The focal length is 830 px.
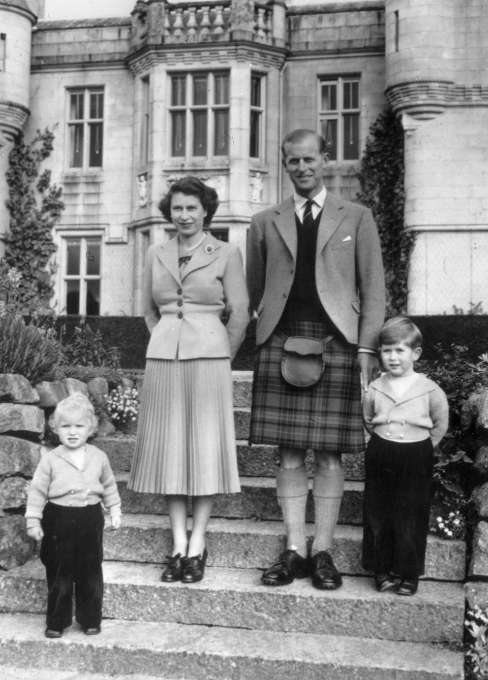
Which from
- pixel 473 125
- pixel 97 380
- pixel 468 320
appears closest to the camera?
pixel 97 380

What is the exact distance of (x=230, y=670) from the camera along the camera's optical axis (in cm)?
341

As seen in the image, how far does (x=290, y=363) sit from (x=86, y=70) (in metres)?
12.7

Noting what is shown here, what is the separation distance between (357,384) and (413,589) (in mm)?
956

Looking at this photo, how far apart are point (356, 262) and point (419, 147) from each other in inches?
386

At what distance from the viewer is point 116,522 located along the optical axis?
3.61 m

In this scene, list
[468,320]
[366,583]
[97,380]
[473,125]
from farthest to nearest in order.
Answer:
[473,125] > [468,320] > [97,380] > [366,583]

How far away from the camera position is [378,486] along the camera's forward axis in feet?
12.4

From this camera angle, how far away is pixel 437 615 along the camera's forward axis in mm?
3561

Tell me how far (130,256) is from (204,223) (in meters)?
11.0

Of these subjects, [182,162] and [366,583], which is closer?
[366,583]

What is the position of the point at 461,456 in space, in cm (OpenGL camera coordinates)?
(110, -59, -421)

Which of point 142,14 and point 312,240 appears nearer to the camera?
point 312,240

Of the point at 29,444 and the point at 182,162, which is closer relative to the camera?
the point at 29,444

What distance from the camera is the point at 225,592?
3758 millimetres

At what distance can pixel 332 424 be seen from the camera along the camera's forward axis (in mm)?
3824

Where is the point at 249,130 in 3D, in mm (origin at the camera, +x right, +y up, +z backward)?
(91, 3564, -14055)

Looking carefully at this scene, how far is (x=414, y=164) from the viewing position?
43.2 ft

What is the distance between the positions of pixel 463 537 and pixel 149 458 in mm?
1567

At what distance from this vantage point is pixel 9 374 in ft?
15.1

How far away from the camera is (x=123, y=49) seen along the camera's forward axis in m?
14.9

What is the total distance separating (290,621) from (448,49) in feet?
36.8

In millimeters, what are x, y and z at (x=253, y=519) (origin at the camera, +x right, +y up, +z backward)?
(54, -969, -4473)
